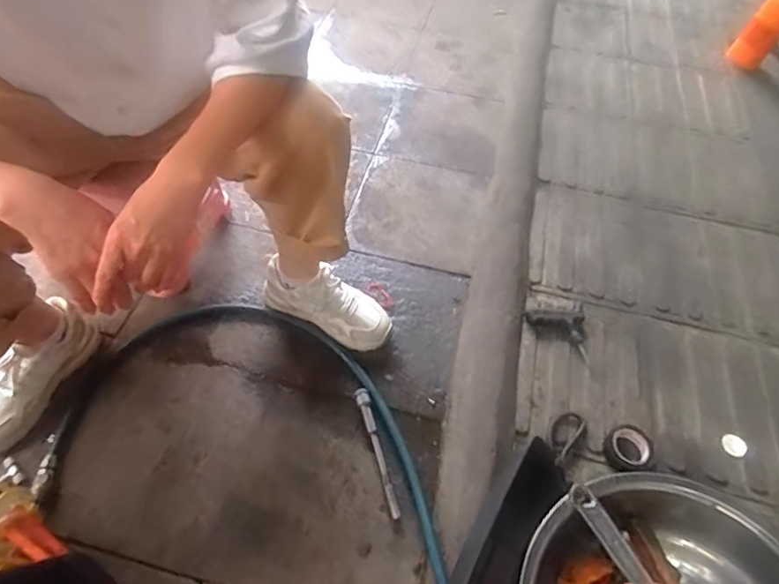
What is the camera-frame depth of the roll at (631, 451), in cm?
87.5
